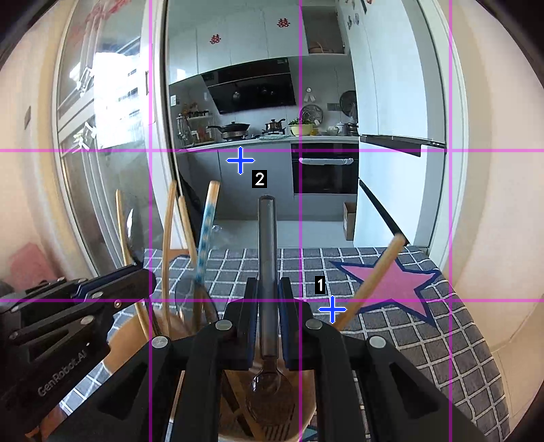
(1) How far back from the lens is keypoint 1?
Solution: Maybe 303 millimeters.
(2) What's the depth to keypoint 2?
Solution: Looks like 1814 millimeters.
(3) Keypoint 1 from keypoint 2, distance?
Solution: About 1732 millimeters, straight-line.
